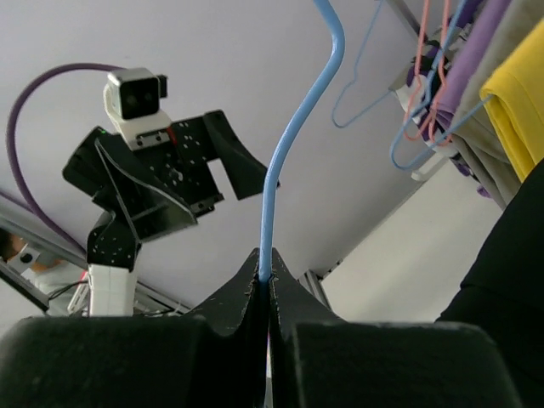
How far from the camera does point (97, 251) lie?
16.11 inches

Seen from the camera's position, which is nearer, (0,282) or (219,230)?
(0,282)

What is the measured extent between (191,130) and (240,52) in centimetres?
37.8

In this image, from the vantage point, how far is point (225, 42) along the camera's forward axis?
2.103ft

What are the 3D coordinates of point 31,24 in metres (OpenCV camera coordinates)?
(-0.425, -0.322, 0.582)

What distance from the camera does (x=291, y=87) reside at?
27.41 inches

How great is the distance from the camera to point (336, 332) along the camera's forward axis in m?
0.033

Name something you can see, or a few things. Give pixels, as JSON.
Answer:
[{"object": "hanger", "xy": [289, 144]}]

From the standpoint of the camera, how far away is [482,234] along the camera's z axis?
1.893 ft

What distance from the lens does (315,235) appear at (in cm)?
87.2

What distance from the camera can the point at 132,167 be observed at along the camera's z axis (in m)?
0.283

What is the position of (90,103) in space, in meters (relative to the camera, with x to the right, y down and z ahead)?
(-0.358, -0.204, 0.650)

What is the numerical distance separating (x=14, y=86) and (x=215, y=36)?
1.283ft

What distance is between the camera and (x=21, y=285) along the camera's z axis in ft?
2.003

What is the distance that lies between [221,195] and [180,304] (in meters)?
0.627

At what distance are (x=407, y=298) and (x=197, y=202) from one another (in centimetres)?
46.5

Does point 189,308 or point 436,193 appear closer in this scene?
point 436,193

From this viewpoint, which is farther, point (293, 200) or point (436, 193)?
point (293, 200)
